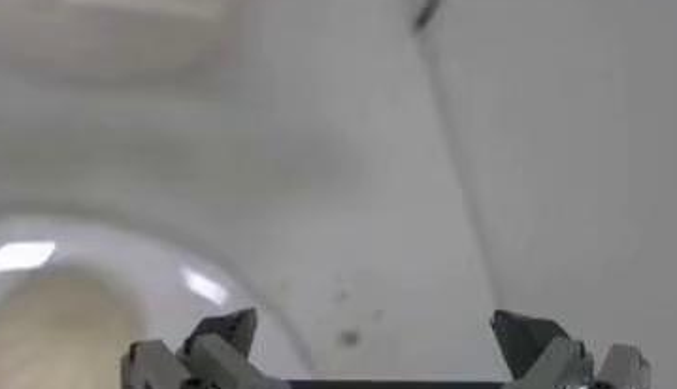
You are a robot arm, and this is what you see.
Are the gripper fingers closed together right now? No, they're spread apart.
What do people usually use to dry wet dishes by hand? A dish towel.
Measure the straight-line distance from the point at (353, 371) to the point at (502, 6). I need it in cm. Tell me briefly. approx 35.3cm
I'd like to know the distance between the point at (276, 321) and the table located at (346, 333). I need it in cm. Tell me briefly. 5.7cm or so.
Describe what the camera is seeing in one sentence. A blurry wrist view of a pale grey-white surface, with a shiny white round dish holding something cream-colored at the lower left and two gripper fingers along the bottom edge.
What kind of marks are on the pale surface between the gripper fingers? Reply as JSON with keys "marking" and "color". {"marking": "small spots", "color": "dark grey"}
